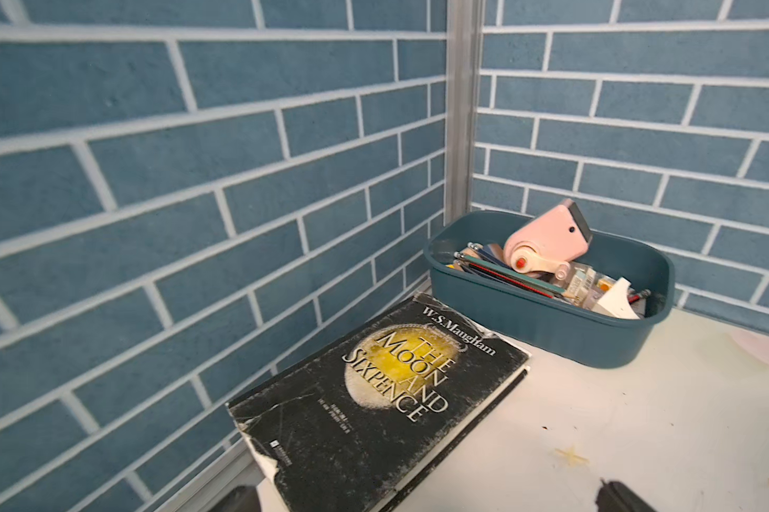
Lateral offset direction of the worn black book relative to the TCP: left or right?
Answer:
left
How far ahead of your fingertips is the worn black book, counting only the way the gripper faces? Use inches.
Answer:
5.4 inches
